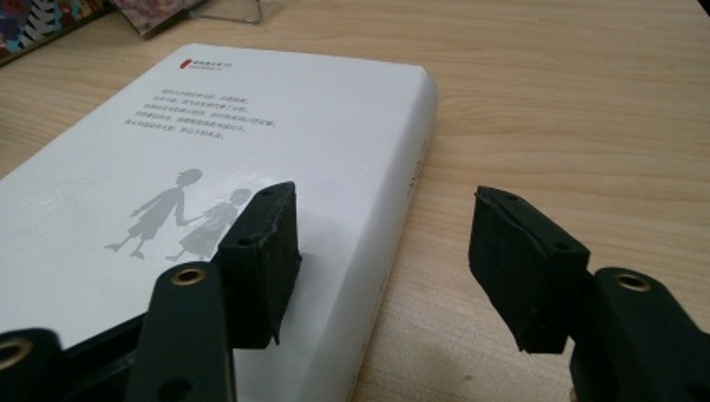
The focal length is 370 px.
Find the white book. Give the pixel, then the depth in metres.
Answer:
(208, 143), 0.146 metres

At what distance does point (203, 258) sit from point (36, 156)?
10.2cm

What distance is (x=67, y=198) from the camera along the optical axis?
13.0 centimetres

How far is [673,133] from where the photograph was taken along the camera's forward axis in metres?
0.19

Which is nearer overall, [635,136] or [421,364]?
[421,364]

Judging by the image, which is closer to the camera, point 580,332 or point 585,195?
point 580,332

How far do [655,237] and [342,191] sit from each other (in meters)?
0.13

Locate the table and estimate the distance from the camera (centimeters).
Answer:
(586, 101), 21.8 centimeters

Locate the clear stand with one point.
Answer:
(230, 9)

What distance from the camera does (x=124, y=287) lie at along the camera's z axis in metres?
0.10

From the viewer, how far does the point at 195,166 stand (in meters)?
0.14

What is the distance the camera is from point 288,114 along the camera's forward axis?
0.16 metres

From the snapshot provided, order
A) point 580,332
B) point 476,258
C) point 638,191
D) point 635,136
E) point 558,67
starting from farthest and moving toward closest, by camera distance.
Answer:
1. point 558,67
2. point 635,136
3. point 638,191
4. point 476,258
5. point 580,332

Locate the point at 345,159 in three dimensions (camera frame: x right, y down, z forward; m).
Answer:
(-0.003, -0.015, 0.136)

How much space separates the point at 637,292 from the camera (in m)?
0.06

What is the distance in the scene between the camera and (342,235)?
0.370ft

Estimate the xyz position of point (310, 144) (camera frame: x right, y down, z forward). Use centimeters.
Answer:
(-1.7, -2.2, 14.2)

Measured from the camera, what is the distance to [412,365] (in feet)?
0.40

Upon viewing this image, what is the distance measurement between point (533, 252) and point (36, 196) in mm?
164

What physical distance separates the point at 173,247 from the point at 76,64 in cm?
28.0
